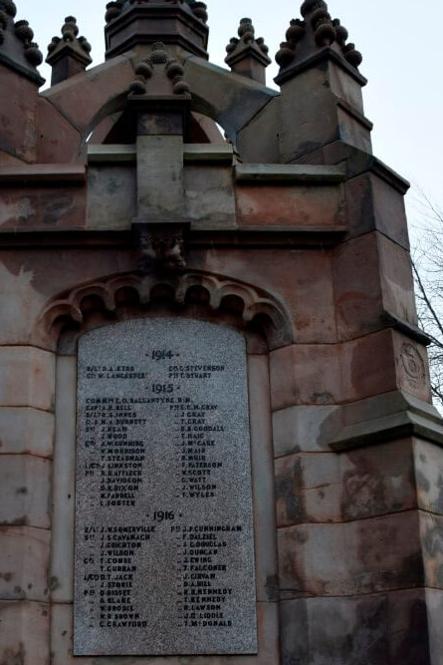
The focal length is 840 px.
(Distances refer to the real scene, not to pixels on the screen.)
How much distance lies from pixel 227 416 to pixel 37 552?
1.87m

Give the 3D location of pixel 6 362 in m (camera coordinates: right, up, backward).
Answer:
(-1.74, -0.24, -6.76)

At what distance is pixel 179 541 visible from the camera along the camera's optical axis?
635 centimetres

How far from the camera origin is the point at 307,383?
22.6 ft

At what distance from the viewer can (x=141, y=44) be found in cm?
1020

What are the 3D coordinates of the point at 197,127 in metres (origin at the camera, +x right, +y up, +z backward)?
(-0.28, 2.24, -9.65)

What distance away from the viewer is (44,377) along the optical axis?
681cm

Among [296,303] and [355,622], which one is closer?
[355,622]

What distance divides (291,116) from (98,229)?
7.75 ft

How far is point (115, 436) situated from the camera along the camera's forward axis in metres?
6.68

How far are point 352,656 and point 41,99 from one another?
5875 mm

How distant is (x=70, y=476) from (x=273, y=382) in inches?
71.8

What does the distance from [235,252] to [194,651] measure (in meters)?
3.29

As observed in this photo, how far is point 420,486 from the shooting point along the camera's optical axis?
619cm

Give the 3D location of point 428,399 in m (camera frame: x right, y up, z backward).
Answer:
(1.67, -0.55, -6.95)

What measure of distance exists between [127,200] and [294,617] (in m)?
3.70

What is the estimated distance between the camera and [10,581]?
6037mm

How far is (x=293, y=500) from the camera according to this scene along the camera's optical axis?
6474 millimetres

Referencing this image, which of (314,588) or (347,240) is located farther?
(347,240)

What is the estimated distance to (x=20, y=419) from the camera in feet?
21.5
